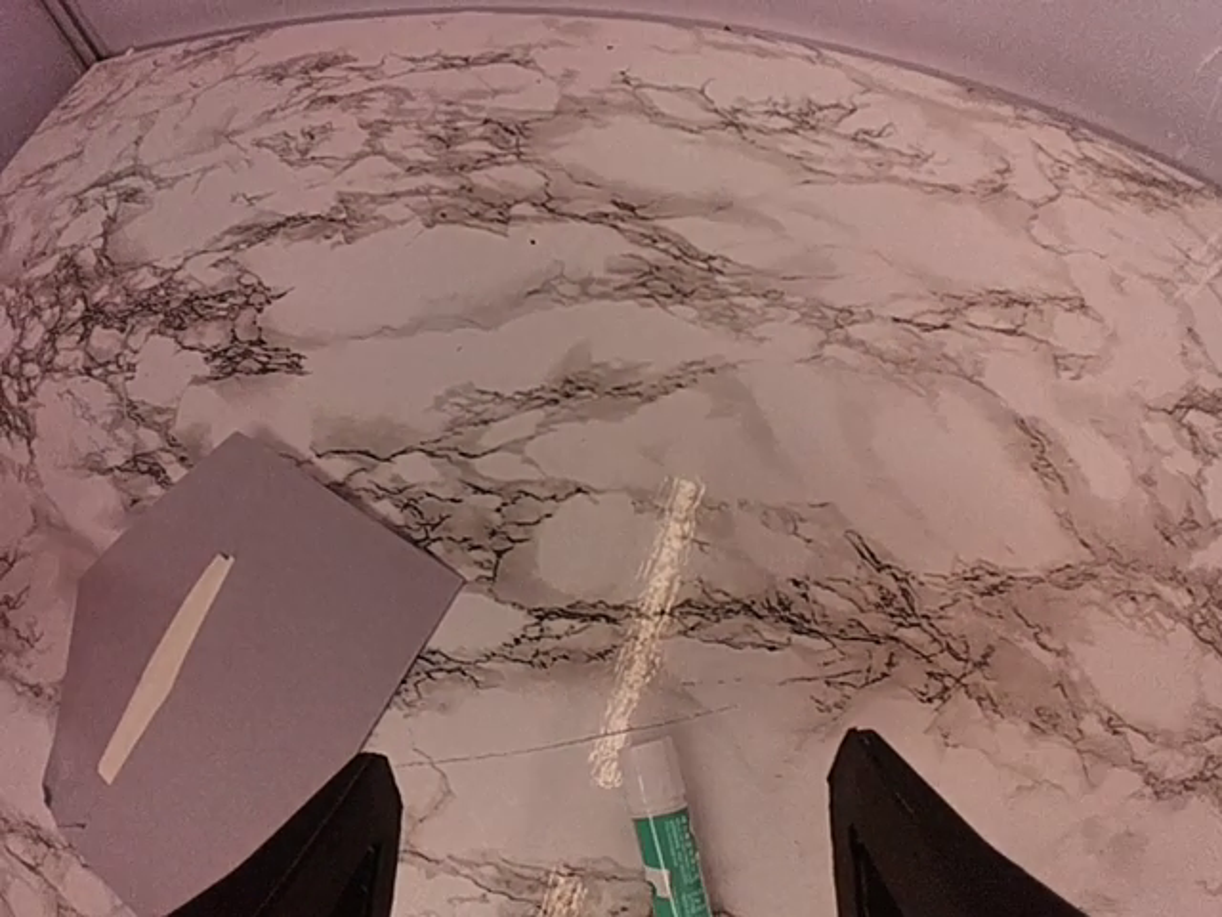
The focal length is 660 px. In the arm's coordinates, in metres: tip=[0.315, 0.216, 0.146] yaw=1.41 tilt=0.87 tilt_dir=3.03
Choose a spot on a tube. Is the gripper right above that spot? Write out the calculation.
Tube: pixel (665, 831)
Spot straight below the gripper: (626, 754)
Gap right in the image ≈ 0.012 m
Gap up in the image ≈ -0.026 m
Image right, in the arm's axes = (cos(yaw), sin(yaw)) = (cos(1.41), sin(1.41)) = (0.160, 0.987)
Image up, in the arm's axes = (-sin(yaw), cos(yaw)) = (-0.987, 0.160)
Move = gap right × image right + gap up × image up = 0.012 × (0.160, 0.987) + (-0.026) × (-0.987, 0.160) = (0.028, 0.008) m
Target = tip + move = (0.315, 0.216) + (0.028, 0.008) = (0.343, 0.224) m
Distance to move = √(0.028² + 0.008²) = 0.029 m
Lined up (within 0.02 m)? 0.029 ≥ 0.02, so no
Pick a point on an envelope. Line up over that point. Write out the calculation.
Envelope: pixel (266, 650)
Spot straight below the gripper: (626, 754)
Gap right in the image ≈ -0.148 m
Gap up in the image ≈ 0.036 m
Image right, in the arm's axes = (cos(yaw), sin(yaw)) = (cos(1.41), sin(1.41)) = (0.160, 0.987)
Image up, in the arm's axes = (-sin(yaw), cos(yaw)) = (-0.987, 0.160)
Move = gap right × image right + gap up × image up = -0.148 × (0.160, 0.987) + 0.036 × (-0.987, 0.160) = (-0.059, -0.140) m
Target = tip + move = (0.315, 0.216) + (-0.059, -0.140) = (0.256, 0.076) m
Distance to move = √((-0.059)² + (-0.140)²) = 0.152 m
Already lined up (within 0.02 m)? 0.152 ≥ 0.02, so no
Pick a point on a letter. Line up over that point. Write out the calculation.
Letter: pixel (170, 667)
Spot straight below the gripper: (626, 754)
Gap right in the image ≈ -0.201 m
Gap up in the image ≈ 0.024 m
Image right, in the arm's axes = (cos(yaw), sin(yaw)) = (cos(1.41), sin(1.41)) = (0.160, 0.987)
Image up, in the arm's axes = (-sin(yaw), cos(yaw)) = (-0.987, 0.160)
Move = gap right × image right + gap up × image up = -0.201 × (0.160, 0.987) + 0.024 × (-0.987, 0.160) = (-0.056, -0.195) m
Target = tip + move = (0.315, 0.216) + (-0.056, -0.195) = (0.259, 0.021) m
Distance to move = √((-0.056)² + (-0.195)²) = 0.203 m
Already lined up (within 0.02 m)? 0.203 ≥ 0.02, so no
